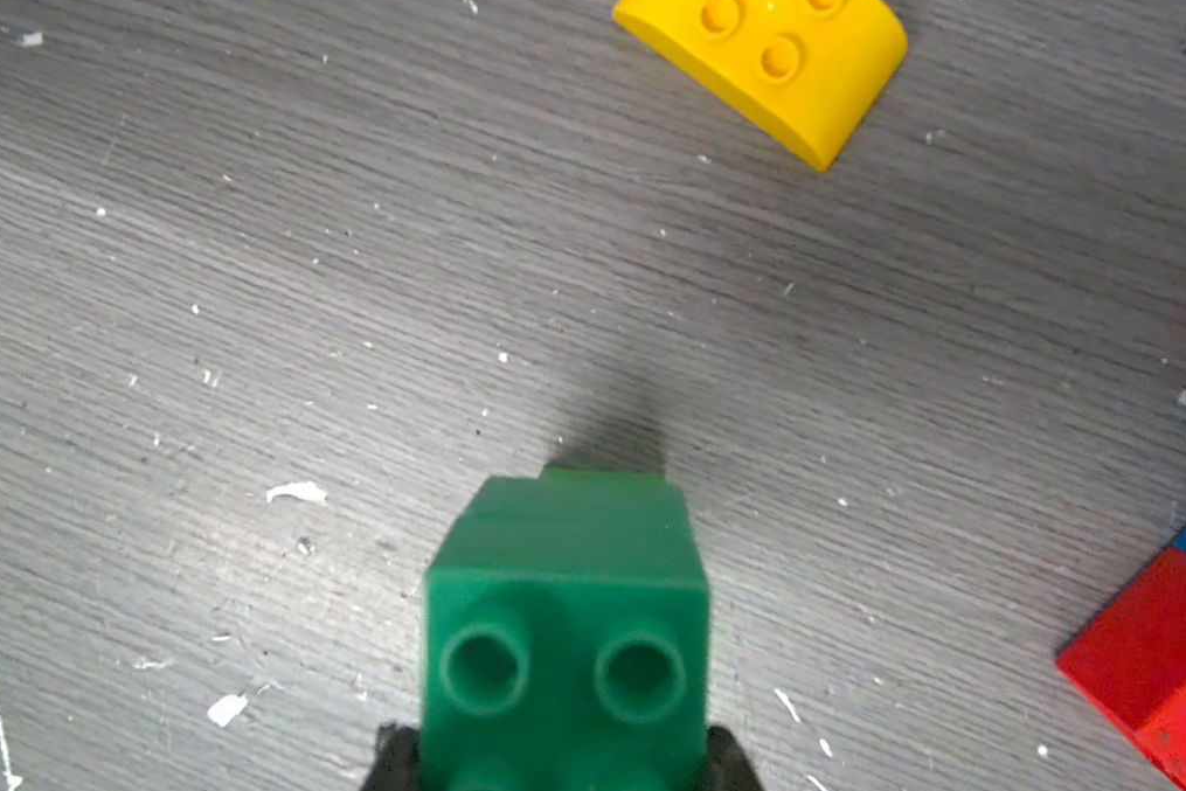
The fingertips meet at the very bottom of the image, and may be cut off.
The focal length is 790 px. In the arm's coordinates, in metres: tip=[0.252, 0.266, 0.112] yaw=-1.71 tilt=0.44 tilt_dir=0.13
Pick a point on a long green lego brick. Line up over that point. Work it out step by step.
Long green lego brick: at (566, 592)
Where the gripper would land: (577, 767)
Error right in the picture ≈ 0.001 m
Error up in the picture ≈ 0.024 m
Picture right, in the arm's axes = (cos(yaw), sin(yaw)) = (cos(-1.71), sin(-1.71)) = (-0.139, -0.990)
Picture up, in the arm's axes = (-sin(yaw), cos(yaw)) = (0.990, -0.139)
Move = error right × picture right + error up × picture up = 0.001 × (-0.139, -0.990) + 0.024 × (0.990, -0.139) = (0.024, -0.004) m
New position = tip + move = (0.252, 0.266) + (0.024, -0.004) = (0.276, 0.262) m
Length of the move = √(0.024² + (-0.004)²) = 0.024 m
Already lined up (within 0.02 m)? 0.024 ≥ 0.02, so no
